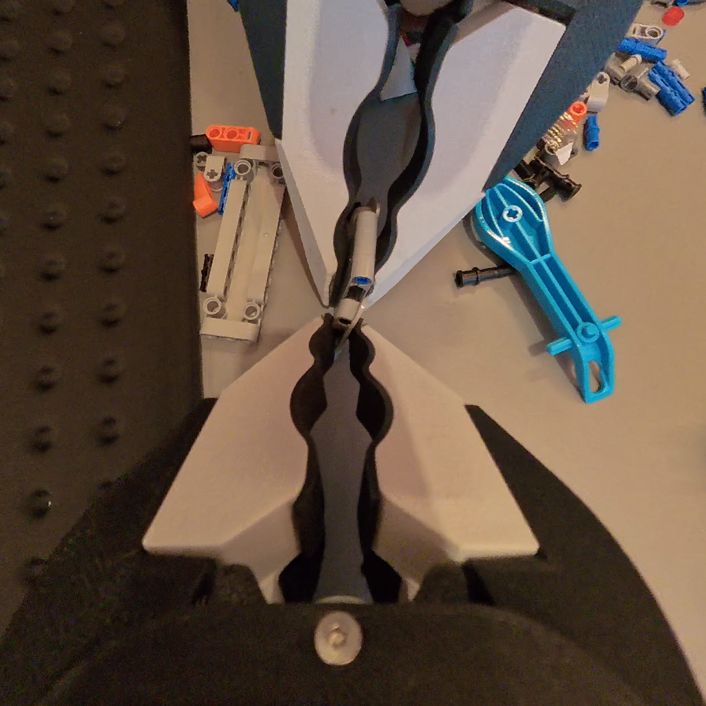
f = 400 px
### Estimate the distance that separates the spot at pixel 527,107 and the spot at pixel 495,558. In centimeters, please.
It comes to 10.6cm.

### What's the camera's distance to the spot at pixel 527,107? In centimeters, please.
Somewhere near 10.6cm.

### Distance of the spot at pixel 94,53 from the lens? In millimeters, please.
It's 177mm away.

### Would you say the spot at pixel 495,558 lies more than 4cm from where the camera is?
Yes

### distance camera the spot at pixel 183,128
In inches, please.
That's 7.2in.

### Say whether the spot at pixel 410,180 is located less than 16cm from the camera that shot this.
Yes

